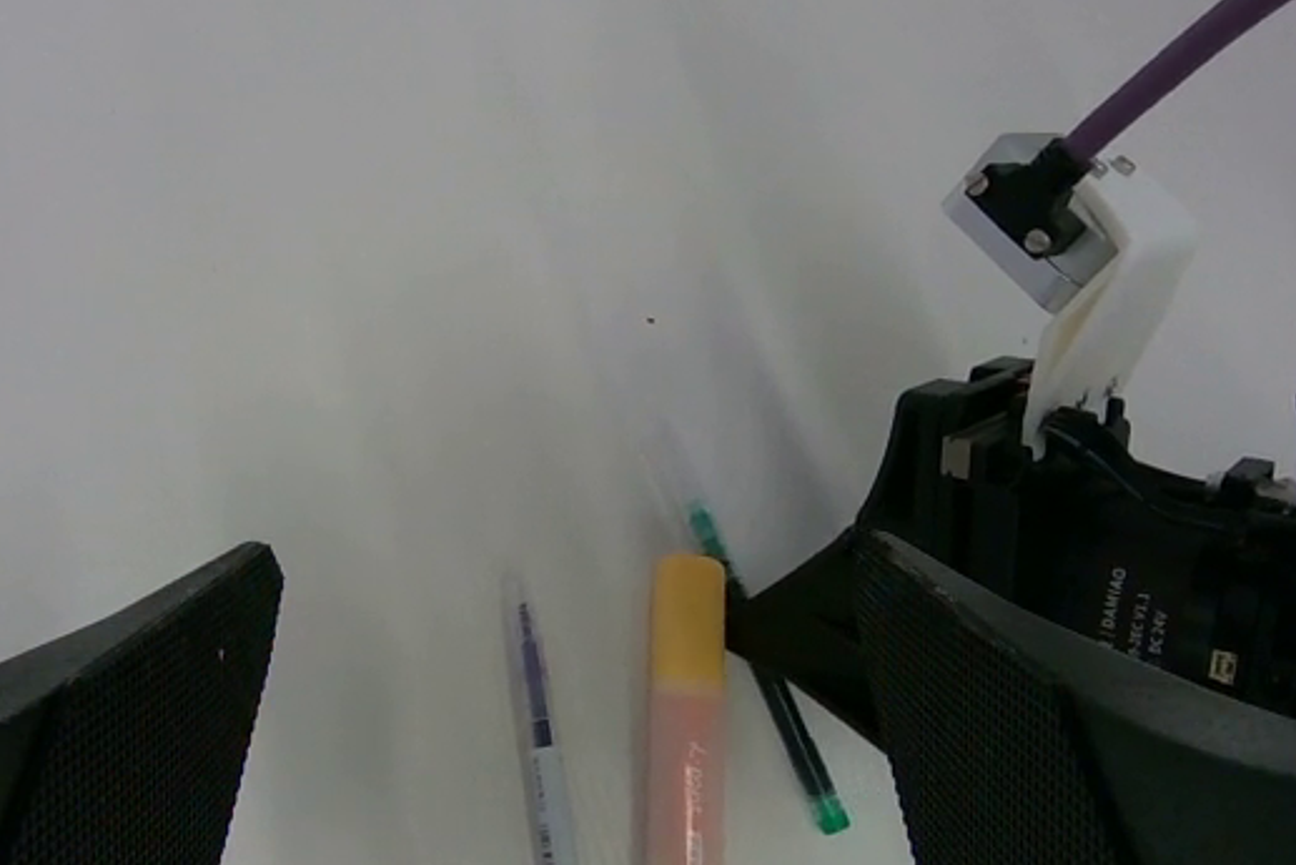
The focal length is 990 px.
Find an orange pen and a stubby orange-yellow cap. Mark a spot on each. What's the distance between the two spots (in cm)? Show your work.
Orange pen: pixel (680, 811), depth: about 29.7 cm
Stubby orange-yellow cap: pixel (688, 615), depth: about 31.6 cm
Gap across the image: about 5.6 cm
Depth gap = 31.6 - 29.7 = 1.9 cm
Total distance = sqrt(gap across the image^2 + depth gap^2) = sqrt(5.6^2 + 1.9^2) = 5.9 cm
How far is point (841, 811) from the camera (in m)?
0.314
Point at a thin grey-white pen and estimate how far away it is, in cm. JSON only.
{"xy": [552, 811], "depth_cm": 29.3}
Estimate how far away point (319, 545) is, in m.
0.311
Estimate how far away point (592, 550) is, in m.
0.333
